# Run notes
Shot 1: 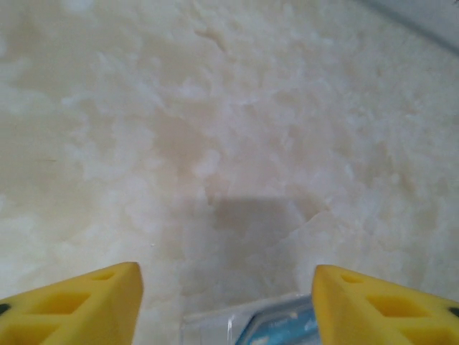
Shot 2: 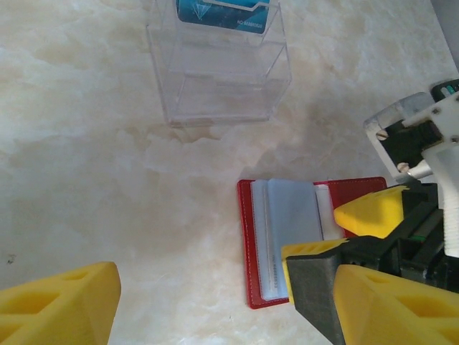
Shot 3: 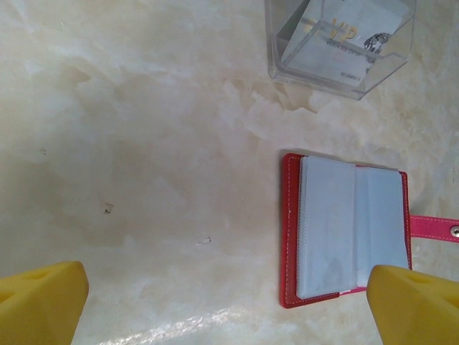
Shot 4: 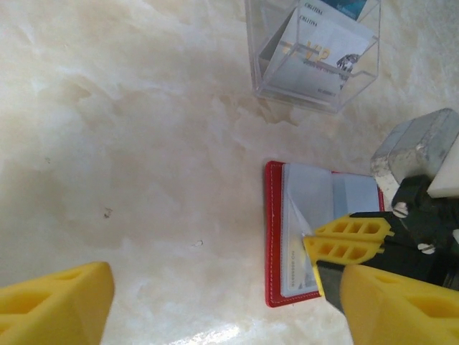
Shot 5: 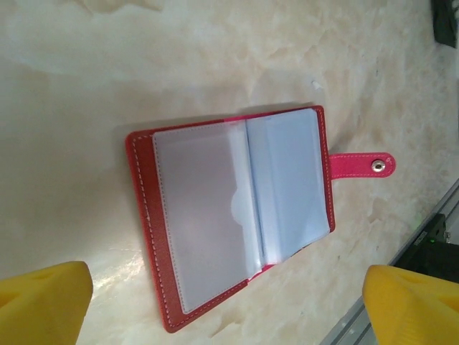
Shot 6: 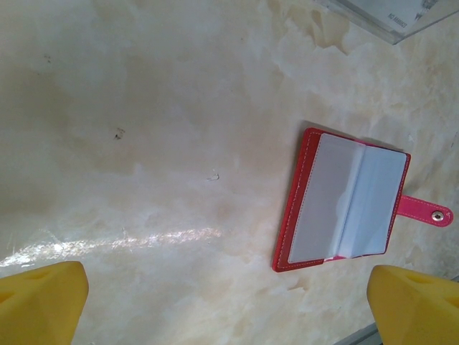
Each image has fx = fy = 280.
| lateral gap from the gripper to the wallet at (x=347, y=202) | 9.8 cm right. |
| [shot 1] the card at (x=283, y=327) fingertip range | 8.0 cm. |
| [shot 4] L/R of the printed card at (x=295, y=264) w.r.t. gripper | Right. |
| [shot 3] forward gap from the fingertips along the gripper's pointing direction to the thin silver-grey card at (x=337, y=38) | 15.1 cm. |
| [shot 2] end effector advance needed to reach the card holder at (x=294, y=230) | 13.0 cm. |
